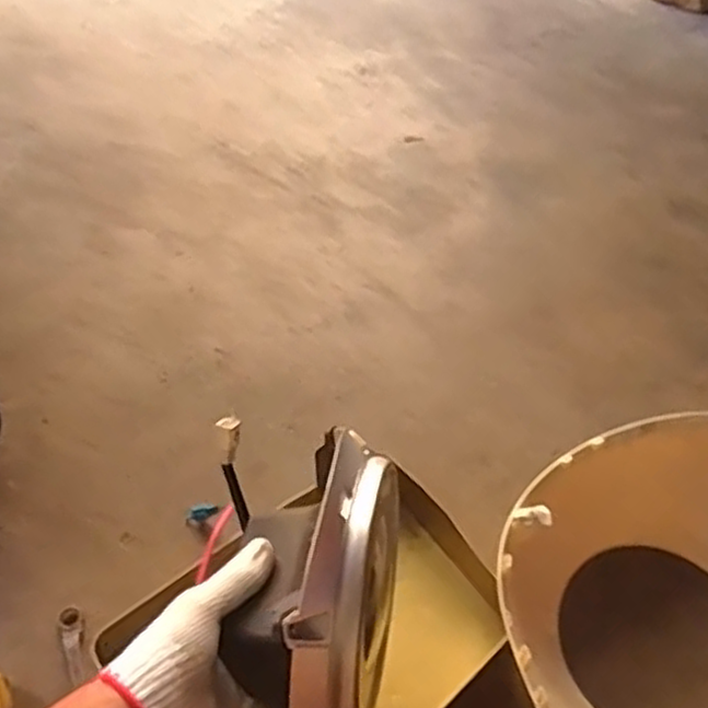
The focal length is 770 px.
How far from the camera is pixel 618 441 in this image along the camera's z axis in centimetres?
68.7

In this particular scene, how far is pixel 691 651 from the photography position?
0.68m

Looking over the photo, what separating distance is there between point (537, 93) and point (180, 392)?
80.3 cm

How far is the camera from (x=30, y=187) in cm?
106.6

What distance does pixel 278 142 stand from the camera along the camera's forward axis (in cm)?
113.6

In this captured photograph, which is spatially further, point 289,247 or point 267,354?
point 289,247

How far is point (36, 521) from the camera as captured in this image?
2.510ft

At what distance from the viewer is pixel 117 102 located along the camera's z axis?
117.4 centimetres

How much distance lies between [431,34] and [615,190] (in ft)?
1.56

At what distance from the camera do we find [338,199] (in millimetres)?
1057

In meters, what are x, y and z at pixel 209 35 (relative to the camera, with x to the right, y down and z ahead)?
(-0.239, -0.530, 1.278)

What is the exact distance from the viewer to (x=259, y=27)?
4.300 ft

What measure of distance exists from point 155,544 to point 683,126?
1023 mm

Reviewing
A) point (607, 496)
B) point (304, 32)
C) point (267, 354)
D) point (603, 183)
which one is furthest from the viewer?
point (304, 32)

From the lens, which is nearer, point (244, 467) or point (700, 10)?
point (244, 467)

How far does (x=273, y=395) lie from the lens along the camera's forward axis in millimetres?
845

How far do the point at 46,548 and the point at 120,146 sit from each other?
0.63 meters

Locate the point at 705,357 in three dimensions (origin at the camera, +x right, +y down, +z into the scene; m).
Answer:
(0.421, 0.004, 0.903)

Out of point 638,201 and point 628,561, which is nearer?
point 628,561

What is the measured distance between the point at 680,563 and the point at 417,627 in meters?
0.26

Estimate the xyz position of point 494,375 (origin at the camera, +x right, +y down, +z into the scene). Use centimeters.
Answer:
(16.2, 2.5, 87.6)

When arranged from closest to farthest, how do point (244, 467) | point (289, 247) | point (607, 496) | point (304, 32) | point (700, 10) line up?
1. point (607, 496)
2. point (244, 467)
3. point (289, 247)
4. point (304, 32)
5. point (700, 10)

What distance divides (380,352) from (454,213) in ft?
0.93
